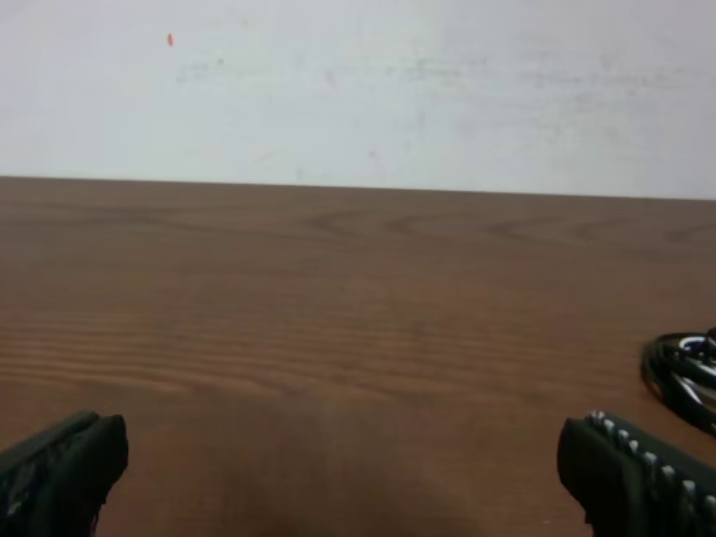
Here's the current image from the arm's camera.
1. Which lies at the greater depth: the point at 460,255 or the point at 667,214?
the point at 667,214
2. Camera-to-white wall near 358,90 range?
about 55.4 cm
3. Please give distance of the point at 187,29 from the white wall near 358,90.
about 19.8 cm
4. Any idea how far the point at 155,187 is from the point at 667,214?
about 62.4 cm
